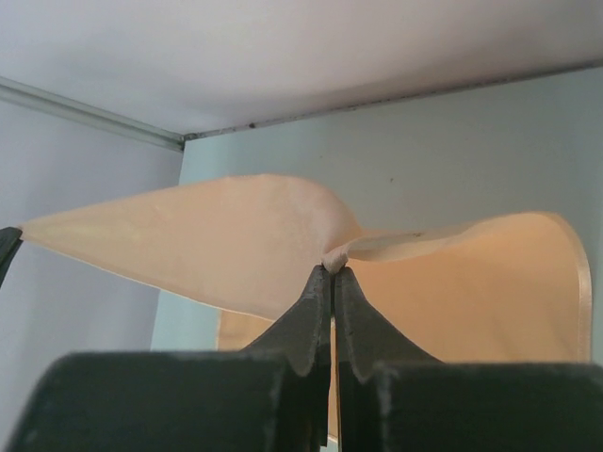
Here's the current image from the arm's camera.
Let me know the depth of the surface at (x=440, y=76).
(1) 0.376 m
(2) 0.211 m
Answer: 1
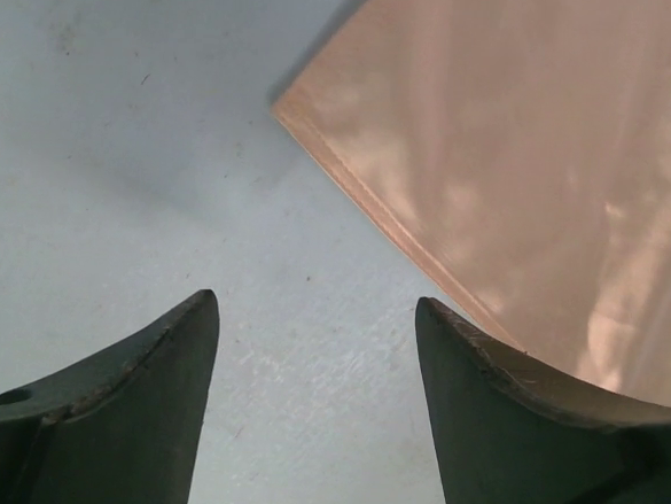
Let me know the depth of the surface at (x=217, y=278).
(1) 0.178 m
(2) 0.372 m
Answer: 1
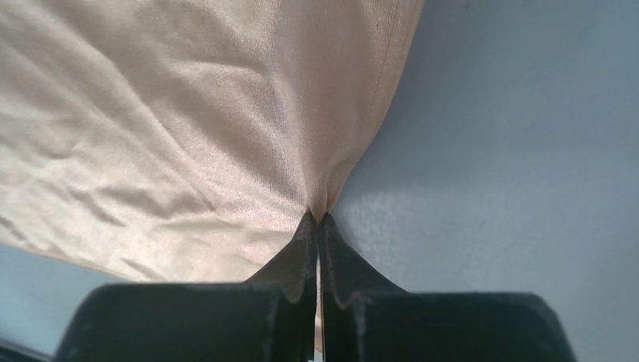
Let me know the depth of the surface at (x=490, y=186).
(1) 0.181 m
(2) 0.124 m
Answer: 2
